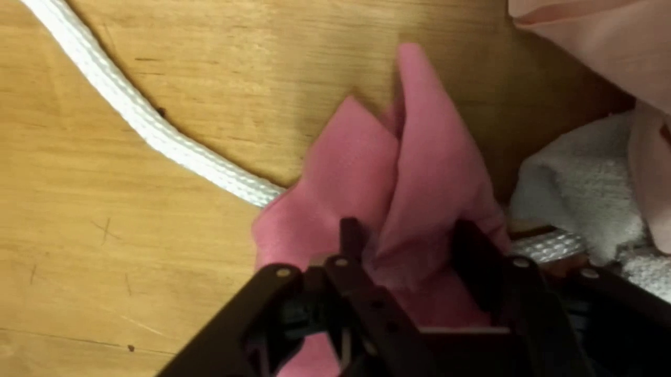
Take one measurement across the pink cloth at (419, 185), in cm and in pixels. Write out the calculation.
Physical size: about 8.9 cm
Edge pixels: (312, 146), (503, 216)
Apparent size = sqrt((503 - 312)^2 + (216 - 146)^2) = 203 px
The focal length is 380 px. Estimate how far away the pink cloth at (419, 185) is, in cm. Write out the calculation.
Distance = focal length * physical size / apparent size = 380 * 8.9 / 203 = 16.7 cm
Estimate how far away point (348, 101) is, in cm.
17.0
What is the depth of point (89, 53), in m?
0.172
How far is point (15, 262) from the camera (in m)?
0.237
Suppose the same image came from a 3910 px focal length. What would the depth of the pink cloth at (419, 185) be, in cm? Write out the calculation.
Distance = focal length * physical size / apparent size = 3910 * 8.9 / 203 = 171.4 cm
